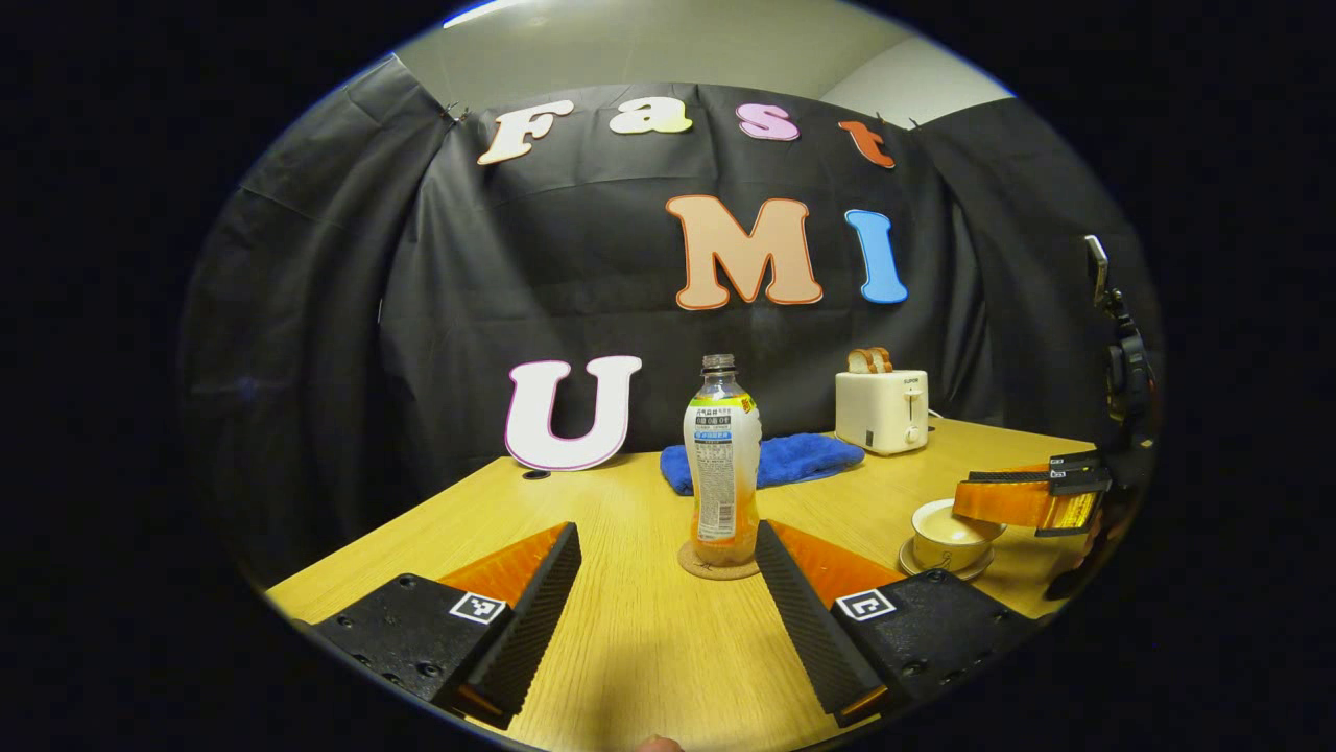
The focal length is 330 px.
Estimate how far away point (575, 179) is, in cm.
65.9
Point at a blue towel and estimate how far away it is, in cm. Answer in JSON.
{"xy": [805, 455], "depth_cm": 45.1}
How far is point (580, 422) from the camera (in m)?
0.69
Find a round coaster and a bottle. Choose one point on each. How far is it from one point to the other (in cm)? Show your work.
Round coaster: at (716, 572), depth ≈ 22.8 cm
Bottle: at (721, 424), depth ≈ 21.4 cm
Offset across the image ≈ 14.4 cm
Depth offset = 22.8 - 21.4 = 1.4 cm
Straight-line distance = √(offset across the image² + depth offset²) = √(14.4² + 1.4²) = 14.5 cm
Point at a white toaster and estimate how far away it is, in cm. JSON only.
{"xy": [879, 398], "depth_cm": 45.0}
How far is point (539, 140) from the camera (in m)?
0.64
